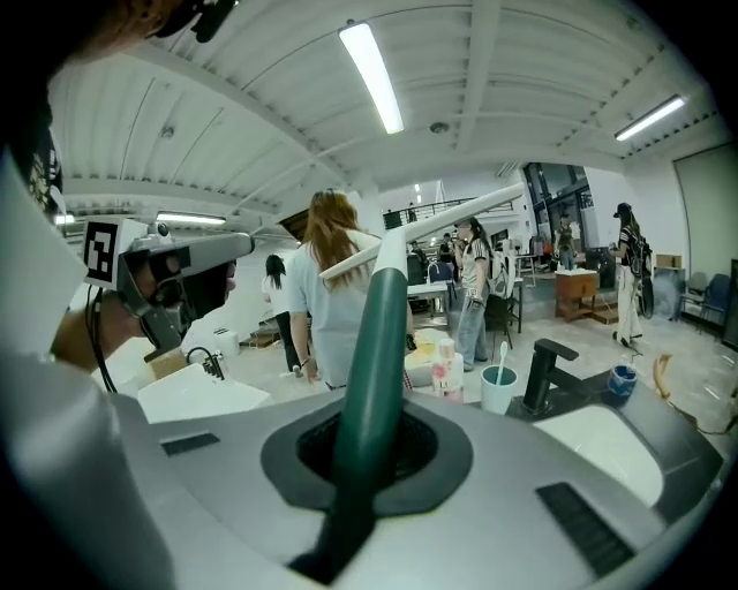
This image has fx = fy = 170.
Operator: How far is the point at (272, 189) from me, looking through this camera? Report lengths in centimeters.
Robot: 249.3 cm, roughly.
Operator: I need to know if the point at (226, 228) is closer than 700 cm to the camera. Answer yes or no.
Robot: yes
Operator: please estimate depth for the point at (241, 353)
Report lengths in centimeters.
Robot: 305.6 cm from the camera.
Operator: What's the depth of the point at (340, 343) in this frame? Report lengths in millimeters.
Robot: I'd estimate 671 mm.
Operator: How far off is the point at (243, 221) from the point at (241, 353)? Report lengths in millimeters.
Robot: ~2901 mm
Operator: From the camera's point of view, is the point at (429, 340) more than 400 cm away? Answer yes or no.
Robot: no
